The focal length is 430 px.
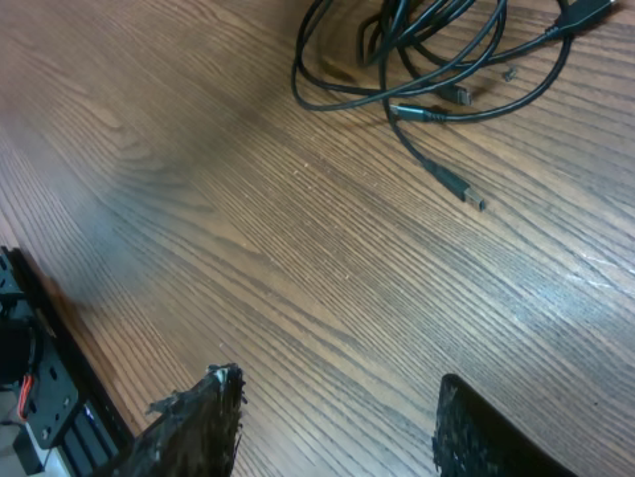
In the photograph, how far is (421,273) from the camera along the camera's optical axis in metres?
0.283

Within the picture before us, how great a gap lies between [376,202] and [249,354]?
0.155 m

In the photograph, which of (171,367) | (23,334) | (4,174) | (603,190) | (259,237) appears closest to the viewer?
(603,190)

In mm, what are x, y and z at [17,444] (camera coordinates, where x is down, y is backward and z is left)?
(762, -1647, 1105)

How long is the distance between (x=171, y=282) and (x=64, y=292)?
164 mm

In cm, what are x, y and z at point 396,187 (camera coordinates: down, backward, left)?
(-3.6, -30.4, -5.7)

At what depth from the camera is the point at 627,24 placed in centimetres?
24.6

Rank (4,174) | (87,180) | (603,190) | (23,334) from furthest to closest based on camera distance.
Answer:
1. (4,174)
2. (87,180)
3. (23,334)
4. (603,190)

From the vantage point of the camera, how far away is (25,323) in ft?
1.435

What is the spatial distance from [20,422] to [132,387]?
5.468 feet

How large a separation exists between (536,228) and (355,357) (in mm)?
145

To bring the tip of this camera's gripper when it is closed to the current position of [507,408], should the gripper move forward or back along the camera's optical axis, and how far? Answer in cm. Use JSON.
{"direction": "forward", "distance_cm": 14.9}

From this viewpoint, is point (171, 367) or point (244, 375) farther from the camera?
point (171, 367)

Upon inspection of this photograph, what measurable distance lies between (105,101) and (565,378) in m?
0.531

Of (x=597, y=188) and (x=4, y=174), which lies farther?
(x=4, y=174)

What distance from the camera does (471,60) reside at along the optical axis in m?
0.287

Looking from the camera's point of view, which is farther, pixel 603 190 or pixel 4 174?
pixel 4 174

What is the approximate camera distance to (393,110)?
1.026 ft

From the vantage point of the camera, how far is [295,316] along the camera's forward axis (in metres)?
0.327

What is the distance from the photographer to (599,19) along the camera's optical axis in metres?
0.254

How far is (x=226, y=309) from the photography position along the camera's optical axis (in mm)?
362

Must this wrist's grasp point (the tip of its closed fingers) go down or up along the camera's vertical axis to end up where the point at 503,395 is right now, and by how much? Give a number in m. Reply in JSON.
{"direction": "down", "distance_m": 0.058}

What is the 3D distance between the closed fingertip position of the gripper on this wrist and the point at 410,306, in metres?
0.197

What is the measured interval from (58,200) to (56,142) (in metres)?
0.082

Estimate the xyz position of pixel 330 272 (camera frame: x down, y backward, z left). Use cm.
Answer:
(2.5, -31.9, -1.0)

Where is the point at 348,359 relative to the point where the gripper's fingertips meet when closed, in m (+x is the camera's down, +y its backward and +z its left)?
(0.050, -0.204, -0.017)

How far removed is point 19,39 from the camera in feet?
2.152
